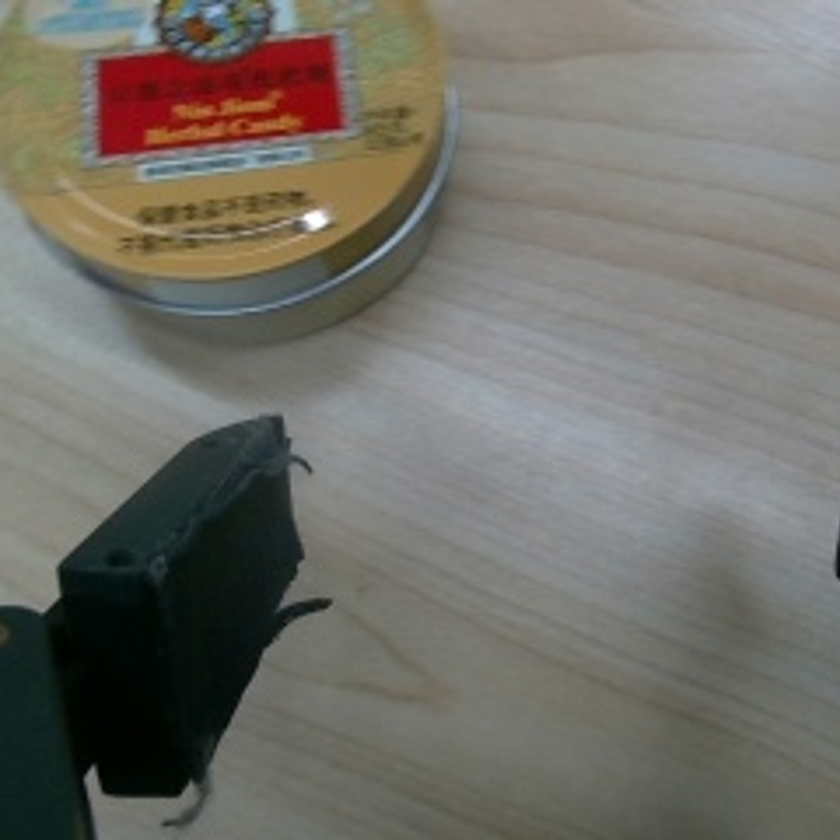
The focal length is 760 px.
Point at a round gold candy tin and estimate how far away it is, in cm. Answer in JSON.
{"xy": [222, 134], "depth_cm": 11.1}
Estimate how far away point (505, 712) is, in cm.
11.3
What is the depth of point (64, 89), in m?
0.11
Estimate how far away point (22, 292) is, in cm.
12.9
